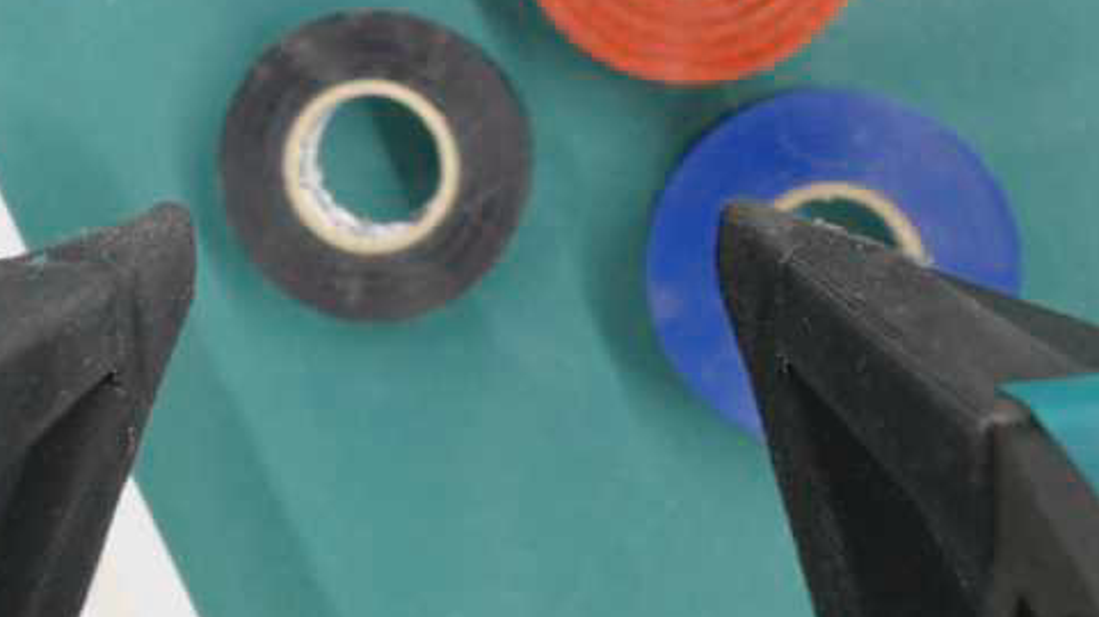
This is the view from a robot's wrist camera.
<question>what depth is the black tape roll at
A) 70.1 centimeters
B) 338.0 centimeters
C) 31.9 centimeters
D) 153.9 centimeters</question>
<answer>C</answer>
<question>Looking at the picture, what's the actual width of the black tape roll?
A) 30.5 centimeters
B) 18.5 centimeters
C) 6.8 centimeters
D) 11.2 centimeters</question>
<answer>C</answer>
